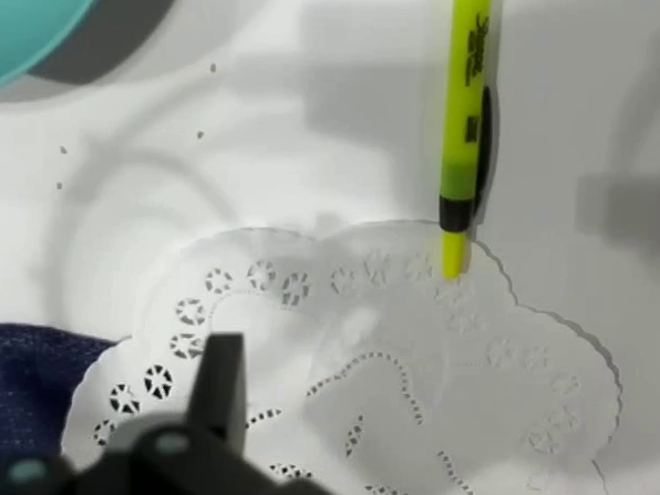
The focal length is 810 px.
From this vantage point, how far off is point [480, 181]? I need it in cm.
31.2 cm

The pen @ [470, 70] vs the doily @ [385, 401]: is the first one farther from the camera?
No

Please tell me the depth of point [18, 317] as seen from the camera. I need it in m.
0.349 m

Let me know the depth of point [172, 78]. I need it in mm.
301 mm

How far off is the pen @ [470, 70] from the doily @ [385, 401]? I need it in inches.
5.8 in

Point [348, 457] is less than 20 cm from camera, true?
No

